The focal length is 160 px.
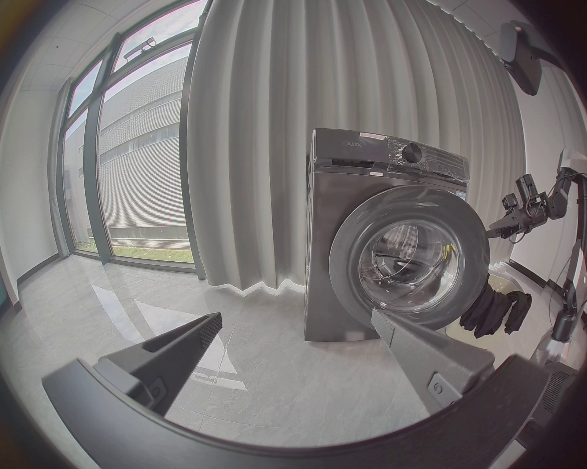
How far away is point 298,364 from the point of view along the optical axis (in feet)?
1.80

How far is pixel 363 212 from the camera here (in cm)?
41.5

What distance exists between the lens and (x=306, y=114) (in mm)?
677

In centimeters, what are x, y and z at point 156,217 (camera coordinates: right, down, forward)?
(-120.7, -15.0, 113.9)

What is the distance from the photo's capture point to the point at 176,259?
126.8 cm

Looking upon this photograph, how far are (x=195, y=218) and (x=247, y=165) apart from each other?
1.413 feet

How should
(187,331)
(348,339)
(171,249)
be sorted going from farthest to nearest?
(171,249), (348,339), (187,331)

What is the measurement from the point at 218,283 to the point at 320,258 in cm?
83.3

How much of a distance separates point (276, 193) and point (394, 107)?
2.919 feet

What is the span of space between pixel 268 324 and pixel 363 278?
1.805 ft

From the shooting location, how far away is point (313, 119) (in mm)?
702

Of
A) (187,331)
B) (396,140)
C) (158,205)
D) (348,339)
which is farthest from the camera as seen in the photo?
(158,205)

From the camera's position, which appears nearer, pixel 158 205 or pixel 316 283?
pixel 316 283

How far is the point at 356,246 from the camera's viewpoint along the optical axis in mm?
452

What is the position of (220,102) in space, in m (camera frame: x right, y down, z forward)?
(-0.386, -0.706, 0.646)

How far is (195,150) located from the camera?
721mm

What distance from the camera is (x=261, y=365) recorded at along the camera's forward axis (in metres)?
0.54

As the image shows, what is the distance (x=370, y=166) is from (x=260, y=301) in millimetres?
904

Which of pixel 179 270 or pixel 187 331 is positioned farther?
pixel 179 270

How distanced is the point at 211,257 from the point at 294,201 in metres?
0.63

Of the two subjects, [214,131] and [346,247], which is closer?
[346,247]

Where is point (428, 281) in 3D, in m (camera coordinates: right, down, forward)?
(0.514, 0.180, 0.479)

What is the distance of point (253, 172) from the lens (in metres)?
0.81
